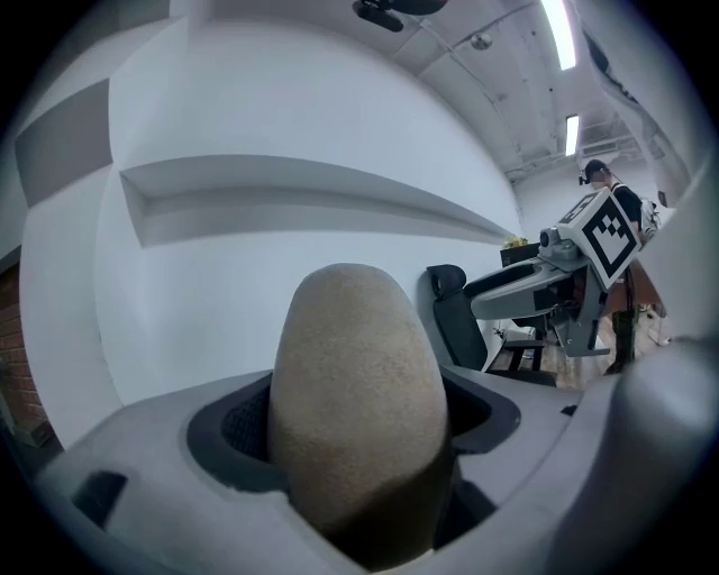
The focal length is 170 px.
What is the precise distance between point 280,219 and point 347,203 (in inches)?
10.79

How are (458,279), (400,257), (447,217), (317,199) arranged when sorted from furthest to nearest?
(447,217) → (458,279) → (400,257) → (317,199)

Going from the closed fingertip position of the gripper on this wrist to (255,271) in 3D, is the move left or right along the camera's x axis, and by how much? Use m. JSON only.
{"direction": "left", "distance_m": 0.310}

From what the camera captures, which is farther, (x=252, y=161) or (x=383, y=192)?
(x=383, y=192)

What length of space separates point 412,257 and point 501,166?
386.1cm

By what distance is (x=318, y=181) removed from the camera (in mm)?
497

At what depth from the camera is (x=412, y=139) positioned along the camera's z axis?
0.679 m

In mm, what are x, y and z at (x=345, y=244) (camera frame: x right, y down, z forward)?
(-55, -150, 614)

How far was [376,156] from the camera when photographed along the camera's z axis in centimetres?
52.1

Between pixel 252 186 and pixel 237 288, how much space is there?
31.5cm

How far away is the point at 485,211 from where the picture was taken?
1149 millimetres

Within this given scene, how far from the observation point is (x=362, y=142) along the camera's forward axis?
0.493m

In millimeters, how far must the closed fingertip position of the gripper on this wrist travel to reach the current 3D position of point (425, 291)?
800

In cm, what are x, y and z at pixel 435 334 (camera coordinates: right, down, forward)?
(40.5, 26.7, 85.9)

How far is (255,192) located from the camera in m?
0.449

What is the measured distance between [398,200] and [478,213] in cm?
73.2

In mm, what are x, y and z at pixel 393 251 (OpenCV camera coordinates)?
(150, -153, 747)

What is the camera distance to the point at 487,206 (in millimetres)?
1194

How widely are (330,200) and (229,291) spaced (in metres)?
0.461

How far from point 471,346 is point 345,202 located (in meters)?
0.902

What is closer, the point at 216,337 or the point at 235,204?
the point at 216,337

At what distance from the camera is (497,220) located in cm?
134.4

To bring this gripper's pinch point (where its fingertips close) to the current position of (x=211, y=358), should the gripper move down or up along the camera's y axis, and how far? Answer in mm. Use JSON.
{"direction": "down", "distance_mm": 148}

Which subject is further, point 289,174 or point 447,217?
point 447,217

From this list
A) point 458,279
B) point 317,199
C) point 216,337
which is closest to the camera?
point 216,337

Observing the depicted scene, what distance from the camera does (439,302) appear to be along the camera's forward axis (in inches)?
29.38

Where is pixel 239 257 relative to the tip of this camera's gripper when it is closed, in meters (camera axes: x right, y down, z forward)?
(-0.351, -0.131, 0.313)
